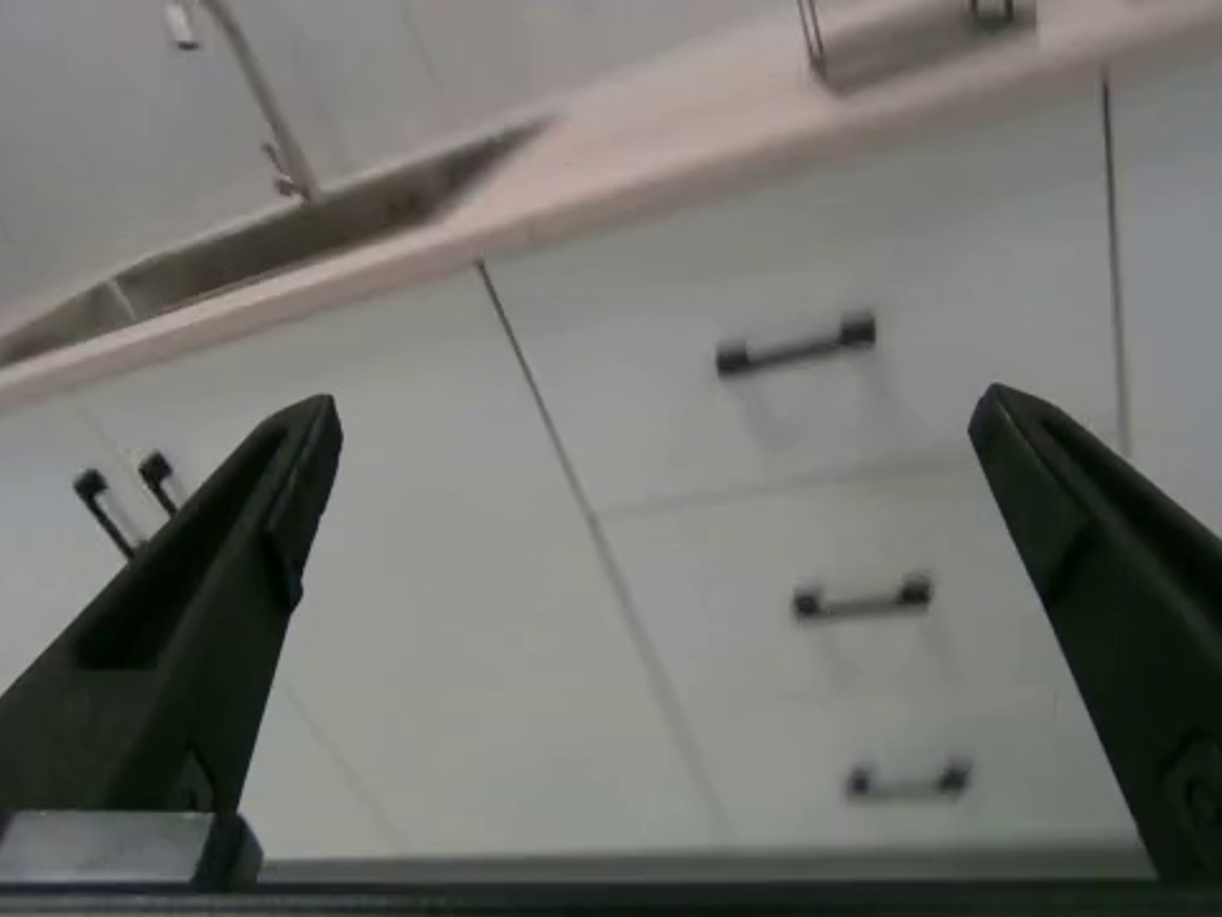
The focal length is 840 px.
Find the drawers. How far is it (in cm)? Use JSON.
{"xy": [795, 350], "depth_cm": 53.6}
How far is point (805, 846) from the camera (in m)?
0.837
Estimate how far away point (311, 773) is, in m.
0.925
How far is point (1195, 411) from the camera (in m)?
0.525
